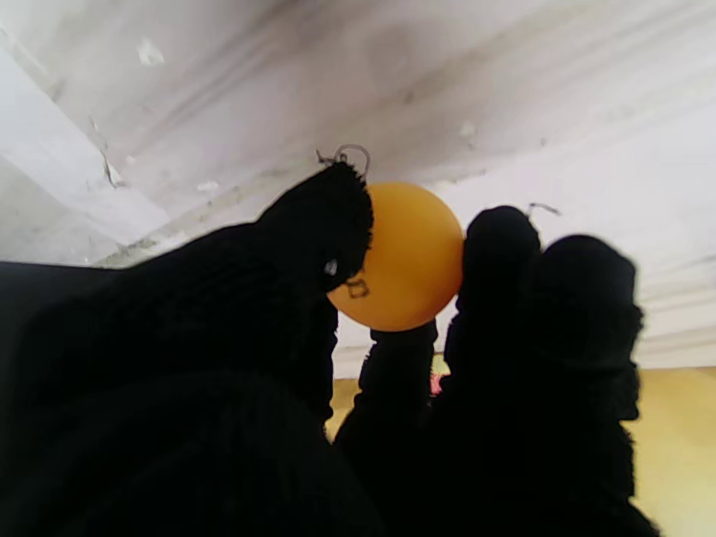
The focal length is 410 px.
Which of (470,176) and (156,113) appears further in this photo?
(470,176)

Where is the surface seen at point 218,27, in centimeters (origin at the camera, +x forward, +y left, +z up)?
(11.9, 4.1, 7.1)

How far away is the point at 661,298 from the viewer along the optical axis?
12.08 inches

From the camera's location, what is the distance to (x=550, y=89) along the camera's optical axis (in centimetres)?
14.0

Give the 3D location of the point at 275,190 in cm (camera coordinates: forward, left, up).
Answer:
(18.5, 3.8, 3.6)

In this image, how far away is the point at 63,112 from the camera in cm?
14.4

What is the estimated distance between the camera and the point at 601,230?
0.220 meters

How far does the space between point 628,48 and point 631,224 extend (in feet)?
0.380

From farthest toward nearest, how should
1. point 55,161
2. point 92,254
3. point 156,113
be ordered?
point 92,254
point 55,161
point 156,113

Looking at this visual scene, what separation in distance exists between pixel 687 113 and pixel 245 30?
0.157 metres

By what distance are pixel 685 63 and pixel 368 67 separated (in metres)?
0.102

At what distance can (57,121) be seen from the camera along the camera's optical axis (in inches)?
5.84

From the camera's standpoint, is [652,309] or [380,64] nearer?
[380,64]

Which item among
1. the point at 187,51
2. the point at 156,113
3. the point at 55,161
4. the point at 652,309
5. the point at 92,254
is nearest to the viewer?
the point at 187,51

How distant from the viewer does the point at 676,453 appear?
1.677ft

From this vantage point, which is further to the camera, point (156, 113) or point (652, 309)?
point (652, 309)

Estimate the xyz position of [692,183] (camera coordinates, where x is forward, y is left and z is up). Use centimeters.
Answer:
(18.7, -15.1, 3.8)

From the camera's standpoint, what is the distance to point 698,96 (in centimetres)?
14.4

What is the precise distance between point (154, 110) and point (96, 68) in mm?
21

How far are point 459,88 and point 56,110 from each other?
14.4 cm

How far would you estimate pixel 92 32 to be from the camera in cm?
11.9

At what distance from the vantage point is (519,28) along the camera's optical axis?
0.398 feet

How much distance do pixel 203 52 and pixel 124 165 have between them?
71 millimetres
